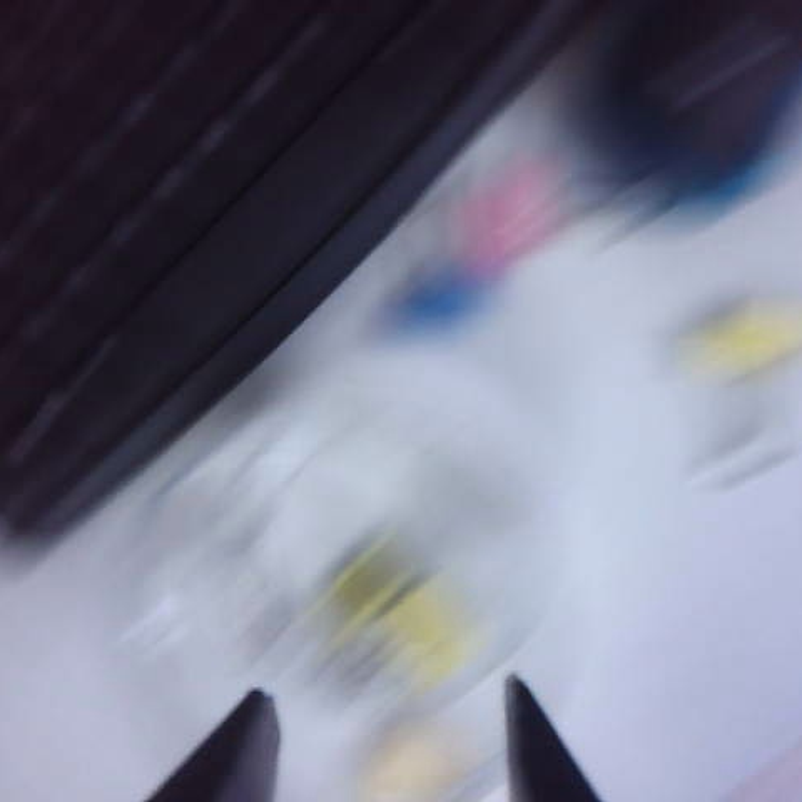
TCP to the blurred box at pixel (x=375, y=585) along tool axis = 4.2 in
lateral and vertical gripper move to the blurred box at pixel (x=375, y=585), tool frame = 0.7 in to the left, 3.1 in down
